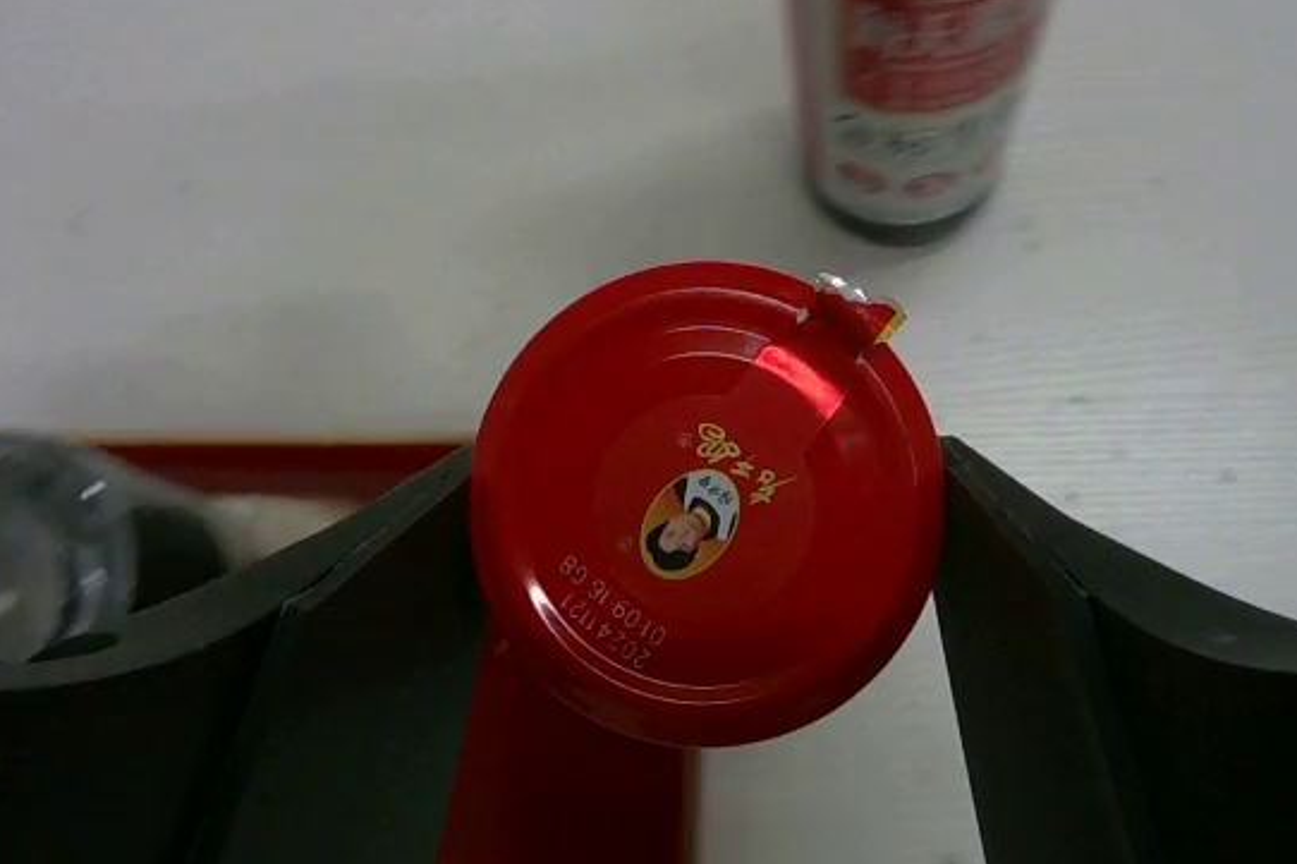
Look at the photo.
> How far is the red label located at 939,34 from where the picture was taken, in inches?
7.5 inches
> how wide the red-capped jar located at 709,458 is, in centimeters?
5.9 centimeters
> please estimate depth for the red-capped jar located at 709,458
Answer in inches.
4.7 inches
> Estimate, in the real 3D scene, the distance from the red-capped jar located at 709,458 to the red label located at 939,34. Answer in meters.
0.114 meters
